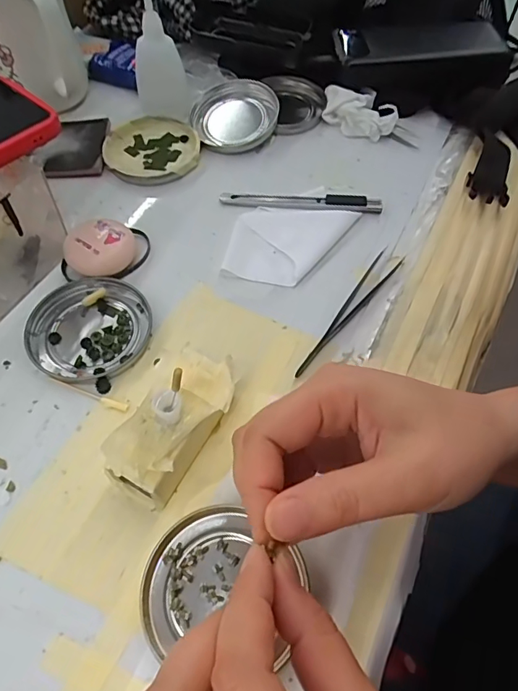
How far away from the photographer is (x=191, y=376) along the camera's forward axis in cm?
27.0

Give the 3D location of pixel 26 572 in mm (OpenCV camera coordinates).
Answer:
(-118, 115, 248)

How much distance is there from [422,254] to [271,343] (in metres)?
0.134

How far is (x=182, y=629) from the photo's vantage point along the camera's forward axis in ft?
0.754

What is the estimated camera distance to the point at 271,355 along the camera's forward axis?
316mm

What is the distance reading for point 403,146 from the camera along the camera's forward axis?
428 millimetres

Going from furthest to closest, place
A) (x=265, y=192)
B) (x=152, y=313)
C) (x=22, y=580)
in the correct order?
1. (x=265, y=192)
2. (x=152, y=313)
3. (x=22, y=580)

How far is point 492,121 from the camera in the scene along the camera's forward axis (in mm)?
418

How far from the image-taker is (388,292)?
0.341m

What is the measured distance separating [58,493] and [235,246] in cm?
20.5

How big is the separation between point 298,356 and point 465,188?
20.3 cm

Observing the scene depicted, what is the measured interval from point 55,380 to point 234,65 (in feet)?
1.165

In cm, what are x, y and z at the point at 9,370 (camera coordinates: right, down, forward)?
(-15.8, 1.6, 30.8)

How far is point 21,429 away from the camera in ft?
0.947

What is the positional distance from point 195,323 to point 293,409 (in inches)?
6.05

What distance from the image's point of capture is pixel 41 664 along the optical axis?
0.745 feet

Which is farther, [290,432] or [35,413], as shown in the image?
[35,413]

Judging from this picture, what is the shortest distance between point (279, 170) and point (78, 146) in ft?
0.568

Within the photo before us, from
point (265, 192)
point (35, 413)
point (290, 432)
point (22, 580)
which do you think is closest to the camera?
point (290, 432)

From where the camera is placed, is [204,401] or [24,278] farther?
[24,278]

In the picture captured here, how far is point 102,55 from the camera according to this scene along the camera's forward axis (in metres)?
0.472

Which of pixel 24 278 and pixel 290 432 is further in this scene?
pixel 24 278

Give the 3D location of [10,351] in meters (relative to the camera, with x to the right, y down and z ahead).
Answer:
(-0.161, 0.004, 0.315)
